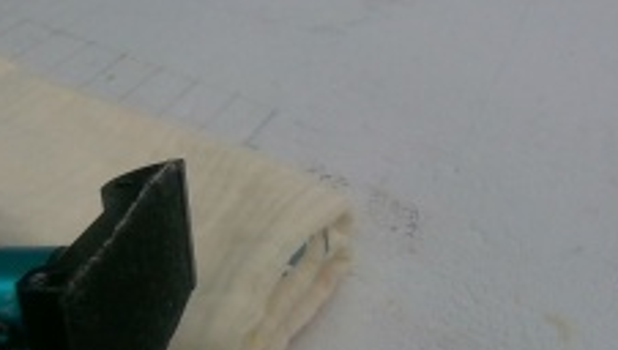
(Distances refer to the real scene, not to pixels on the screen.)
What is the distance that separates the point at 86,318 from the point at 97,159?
13.6 cm

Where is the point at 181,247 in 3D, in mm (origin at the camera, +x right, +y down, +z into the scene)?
(-23, 13, 109)

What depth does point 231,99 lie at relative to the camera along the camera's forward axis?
251 mm

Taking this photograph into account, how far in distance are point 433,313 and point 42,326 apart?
13.3cm

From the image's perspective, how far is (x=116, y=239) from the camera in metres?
0.080

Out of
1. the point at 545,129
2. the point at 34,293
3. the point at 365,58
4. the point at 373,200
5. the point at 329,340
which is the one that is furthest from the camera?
the point at 365,58

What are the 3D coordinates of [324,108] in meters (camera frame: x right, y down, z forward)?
(0.007, -0.028, 0.249)

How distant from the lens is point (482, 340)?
0.174 meters

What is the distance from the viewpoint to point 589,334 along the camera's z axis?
6.90 inches

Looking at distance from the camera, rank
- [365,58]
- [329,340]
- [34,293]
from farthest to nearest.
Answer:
1. [365,58]
2. [329,340]
3. [34,293]

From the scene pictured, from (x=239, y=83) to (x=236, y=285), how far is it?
0.130 m

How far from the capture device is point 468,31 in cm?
29.8

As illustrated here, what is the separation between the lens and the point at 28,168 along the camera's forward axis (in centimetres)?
19.1

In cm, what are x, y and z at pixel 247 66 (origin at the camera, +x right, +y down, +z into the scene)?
(-2.7, -4.9, 26.9)

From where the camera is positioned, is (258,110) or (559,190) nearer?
(559,190)

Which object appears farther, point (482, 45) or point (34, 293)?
point (482, 45)

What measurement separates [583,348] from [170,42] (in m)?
0.214

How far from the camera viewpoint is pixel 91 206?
0.597 ft

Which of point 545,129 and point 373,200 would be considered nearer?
point 373,200

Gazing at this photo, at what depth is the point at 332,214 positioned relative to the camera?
0.568 ft

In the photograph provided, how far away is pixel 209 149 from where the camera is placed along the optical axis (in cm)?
20.1

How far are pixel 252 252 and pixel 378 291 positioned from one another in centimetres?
4.8

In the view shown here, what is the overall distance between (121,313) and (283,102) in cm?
17.8
